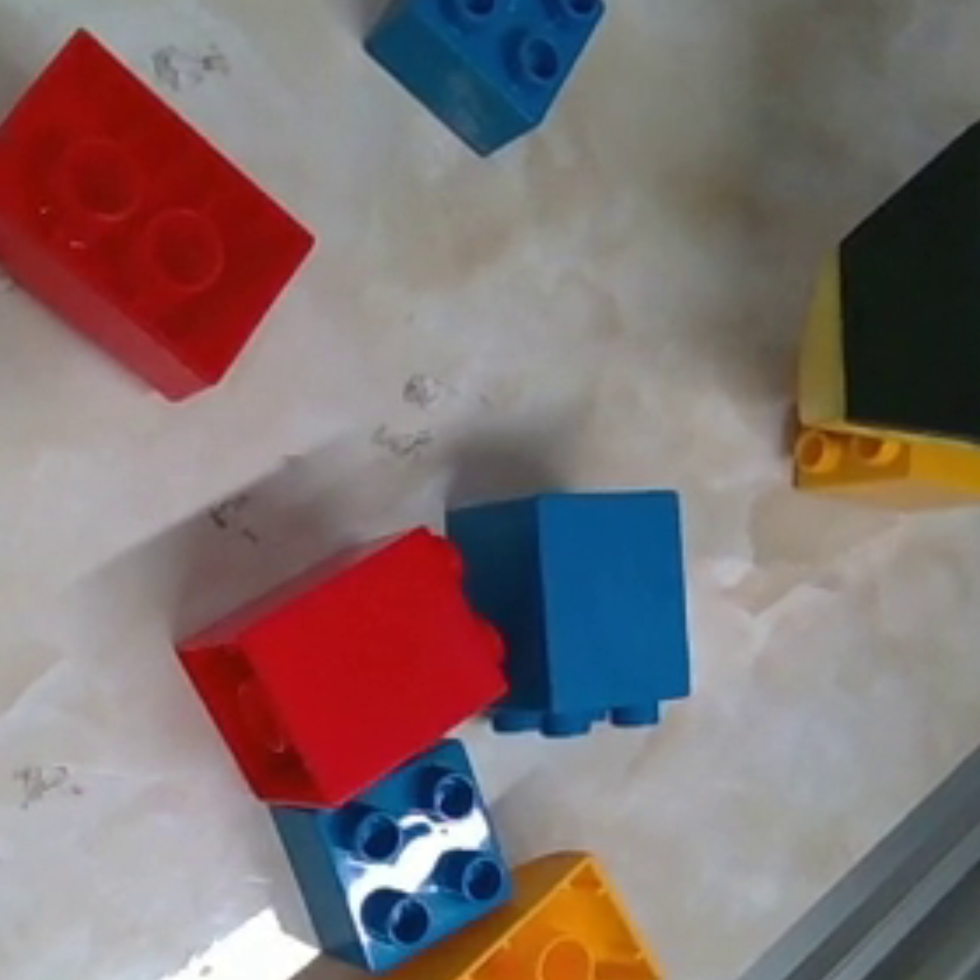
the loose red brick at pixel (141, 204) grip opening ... 4.7 cm
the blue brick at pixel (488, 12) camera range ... 24.3 cm
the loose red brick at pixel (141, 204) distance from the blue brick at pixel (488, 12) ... 7.6 cm
